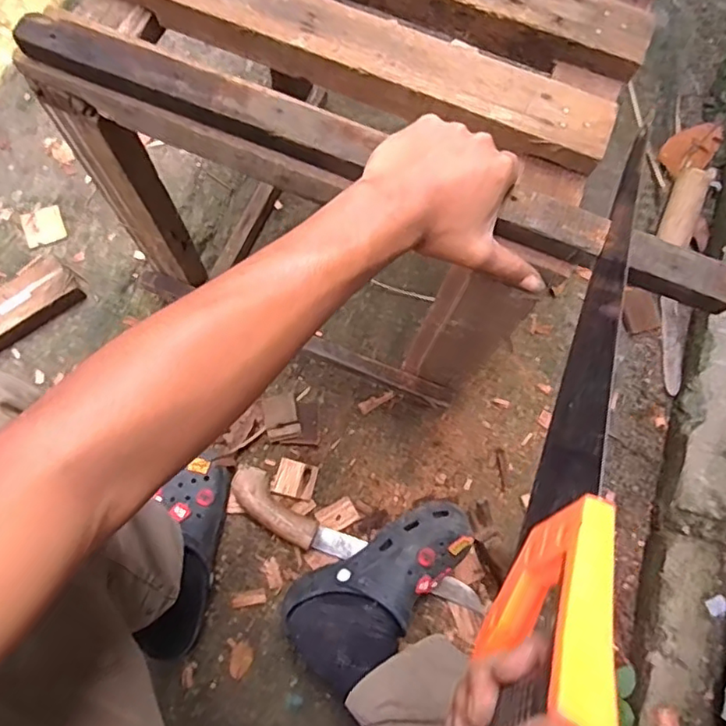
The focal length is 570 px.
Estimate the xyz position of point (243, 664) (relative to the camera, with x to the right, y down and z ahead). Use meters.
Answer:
(-0.152, 0.378, 0.718)

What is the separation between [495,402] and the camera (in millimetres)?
850

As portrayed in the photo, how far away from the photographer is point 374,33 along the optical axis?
0.475 metres

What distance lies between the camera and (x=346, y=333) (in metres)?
0.869

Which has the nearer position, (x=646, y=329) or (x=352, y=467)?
(x=352, y=467)

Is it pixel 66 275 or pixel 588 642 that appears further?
pixel 66 275

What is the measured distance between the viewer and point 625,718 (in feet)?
2.273

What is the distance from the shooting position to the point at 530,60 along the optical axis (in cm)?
51.5

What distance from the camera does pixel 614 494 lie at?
2.686 feet

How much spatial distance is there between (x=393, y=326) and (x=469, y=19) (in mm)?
442

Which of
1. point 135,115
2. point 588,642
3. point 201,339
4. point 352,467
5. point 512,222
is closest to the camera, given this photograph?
point 588,642

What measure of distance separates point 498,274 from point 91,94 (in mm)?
351

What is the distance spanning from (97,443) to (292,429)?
536mm

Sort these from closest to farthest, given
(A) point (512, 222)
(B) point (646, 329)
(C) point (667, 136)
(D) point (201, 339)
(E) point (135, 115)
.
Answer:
(D) point (201, 339) → (A) point (512, 222) → (E) point (135, 115) → (B) point (646, 329) → (C) point (667, 136)

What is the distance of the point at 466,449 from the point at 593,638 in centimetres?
59.7

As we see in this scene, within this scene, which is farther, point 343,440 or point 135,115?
point 343,440

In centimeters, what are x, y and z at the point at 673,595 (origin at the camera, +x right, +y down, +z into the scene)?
(38.3, 28.9, 72.5)

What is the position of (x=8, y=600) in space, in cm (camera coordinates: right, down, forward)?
(-13.2, 8.8, 20.9)

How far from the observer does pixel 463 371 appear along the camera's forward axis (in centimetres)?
70.1

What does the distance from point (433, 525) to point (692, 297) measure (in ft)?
1.293

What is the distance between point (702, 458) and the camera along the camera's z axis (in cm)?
77.2

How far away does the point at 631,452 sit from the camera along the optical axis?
833mm

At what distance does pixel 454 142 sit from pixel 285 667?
2.135 ft
